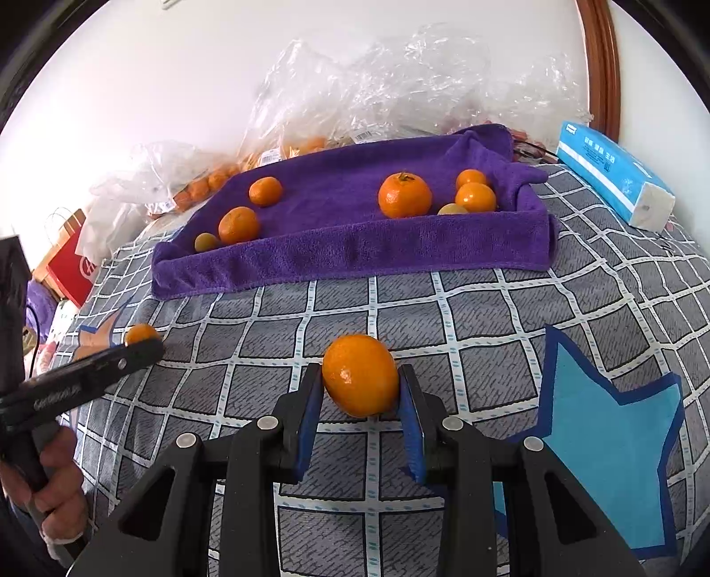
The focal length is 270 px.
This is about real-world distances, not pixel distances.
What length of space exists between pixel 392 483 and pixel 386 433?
2.4cm

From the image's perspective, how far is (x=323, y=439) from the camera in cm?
11.4

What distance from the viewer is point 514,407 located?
0.351 feet

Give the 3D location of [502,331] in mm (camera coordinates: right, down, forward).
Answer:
(78, 16, 136)

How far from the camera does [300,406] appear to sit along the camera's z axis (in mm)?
83

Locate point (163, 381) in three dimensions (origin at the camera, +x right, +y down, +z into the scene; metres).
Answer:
(-0.139, 0.056, 0.151)

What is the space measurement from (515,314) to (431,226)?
0.242 ft

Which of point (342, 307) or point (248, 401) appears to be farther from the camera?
point (342, 307)

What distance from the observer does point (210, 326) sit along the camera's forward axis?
0.598 feet

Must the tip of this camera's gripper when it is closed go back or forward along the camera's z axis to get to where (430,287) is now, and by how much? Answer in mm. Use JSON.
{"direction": "forward", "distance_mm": 43}

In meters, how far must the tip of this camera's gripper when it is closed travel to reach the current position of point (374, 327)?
0.035

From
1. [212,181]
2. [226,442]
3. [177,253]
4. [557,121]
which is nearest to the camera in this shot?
[226,442]

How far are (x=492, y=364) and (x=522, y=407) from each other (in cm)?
2.8

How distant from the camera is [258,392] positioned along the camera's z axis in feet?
0.455

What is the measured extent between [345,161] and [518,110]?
29.7cm

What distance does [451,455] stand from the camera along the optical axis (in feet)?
0.215

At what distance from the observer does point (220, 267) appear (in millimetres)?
190

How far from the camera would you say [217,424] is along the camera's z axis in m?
0.126

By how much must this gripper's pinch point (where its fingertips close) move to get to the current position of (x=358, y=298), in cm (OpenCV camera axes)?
(-0.2, -3.9, 4.9)

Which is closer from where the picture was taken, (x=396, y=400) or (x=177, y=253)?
(x=396, y=400)

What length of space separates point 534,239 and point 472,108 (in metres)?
0.251

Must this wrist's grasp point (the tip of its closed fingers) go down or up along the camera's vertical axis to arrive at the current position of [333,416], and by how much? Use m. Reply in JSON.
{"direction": "down", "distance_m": 0.018}

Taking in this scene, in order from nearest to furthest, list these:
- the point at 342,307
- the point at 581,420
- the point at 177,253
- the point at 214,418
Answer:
the point at 581,420 < the point at 214,418 < the point at 342,307 < the point at 177,253

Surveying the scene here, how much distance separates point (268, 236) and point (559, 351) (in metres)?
0.250

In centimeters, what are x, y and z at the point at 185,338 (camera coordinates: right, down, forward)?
(-13.4, 2.7, 17.8)

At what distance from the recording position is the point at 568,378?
0.106 metres

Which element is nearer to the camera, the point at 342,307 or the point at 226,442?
the point at 226,442
